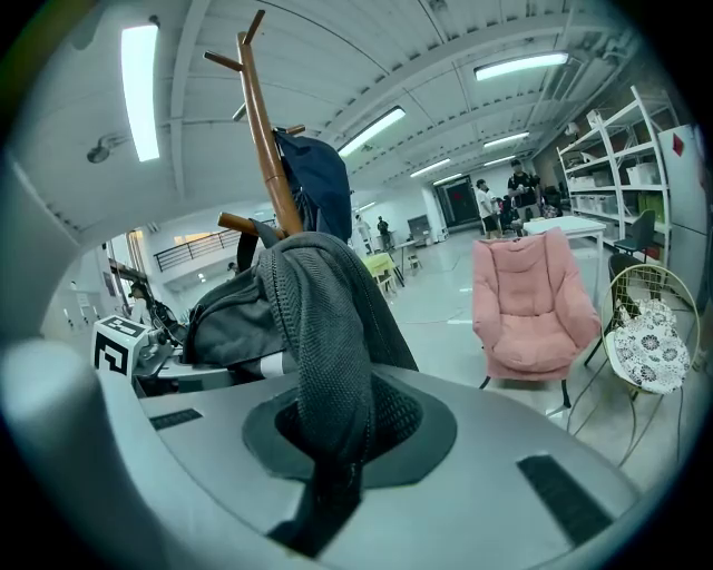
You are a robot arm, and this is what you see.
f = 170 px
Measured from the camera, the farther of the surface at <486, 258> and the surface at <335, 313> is the surface at <486, 258>.
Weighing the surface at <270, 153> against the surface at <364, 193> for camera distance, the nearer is the surface at <270, 153>.
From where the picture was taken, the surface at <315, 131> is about 197.6cm away.
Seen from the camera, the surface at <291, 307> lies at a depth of 8.5cm.
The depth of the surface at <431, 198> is 446.7cm.
